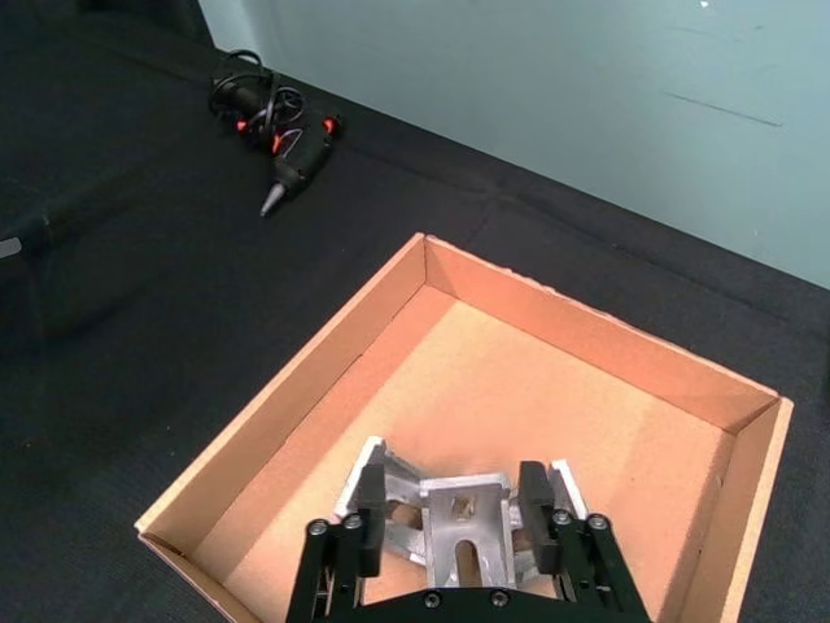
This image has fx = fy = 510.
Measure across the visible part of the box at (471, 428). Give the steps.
Actual span ≈ 24.1 cm
Edge pixels: (227, 428), (786, 429)
Apparent span = √((786 - 227)² + (429 - 428)²) = 559 px
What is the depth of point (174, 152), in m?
0.42
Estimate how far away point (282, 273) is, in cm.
33.3
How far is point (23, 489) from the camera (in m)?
0.25
